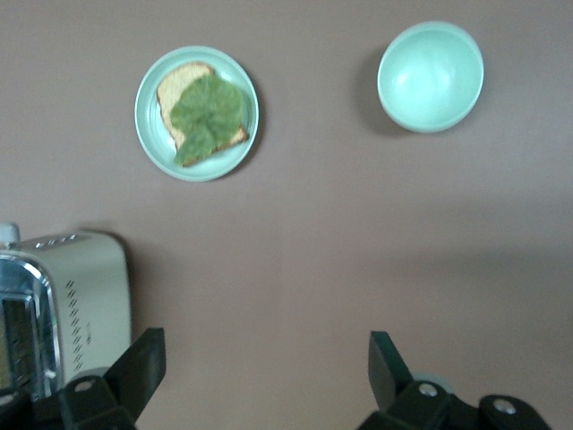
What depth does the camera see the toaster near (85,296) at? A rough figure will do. Its depth is about 19 in.
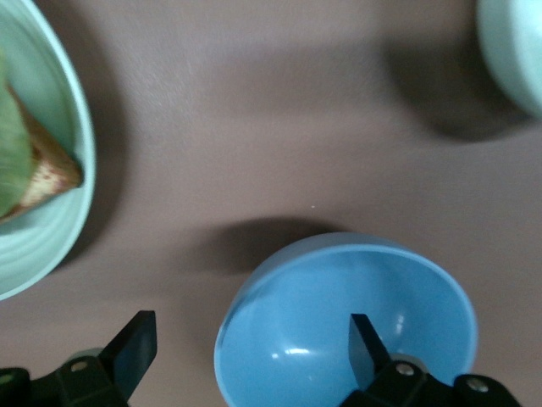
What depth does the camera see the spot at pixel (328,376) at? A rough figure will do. Its depth is about 8 in.
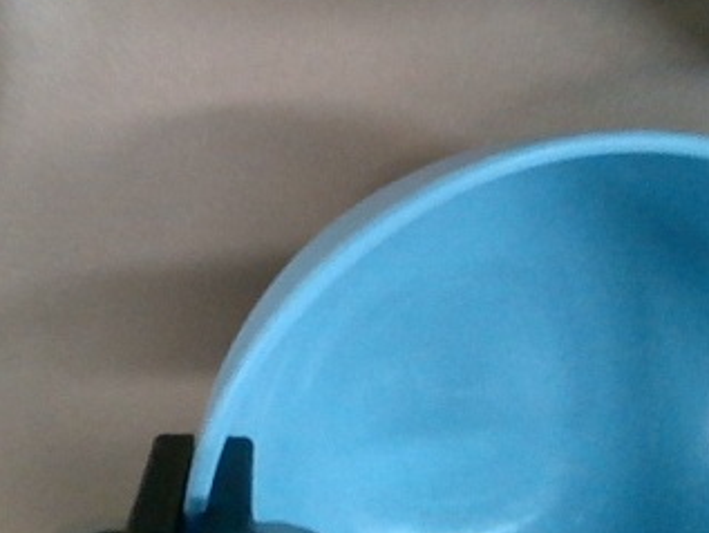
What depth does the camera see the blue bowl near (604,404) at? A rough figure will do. Its depth is about 8 in.
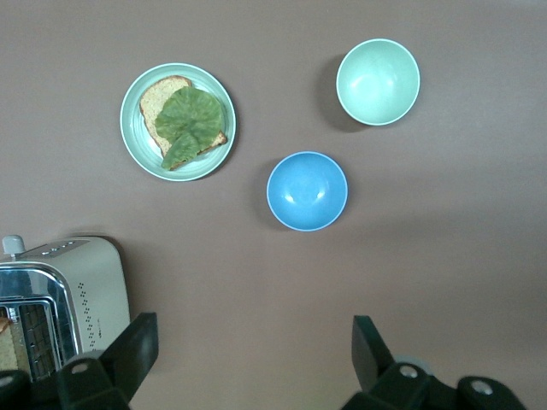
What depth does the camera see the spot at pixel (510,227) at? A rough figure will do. Its depth is about 24 in.
